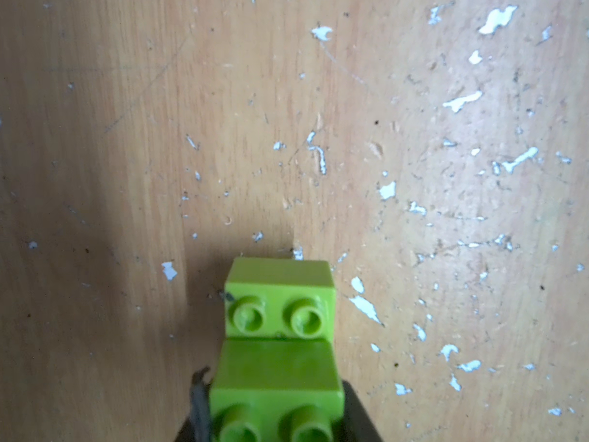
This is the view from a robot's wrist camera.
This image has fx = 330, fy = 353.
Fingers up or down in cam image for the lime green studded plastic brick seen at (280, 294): up
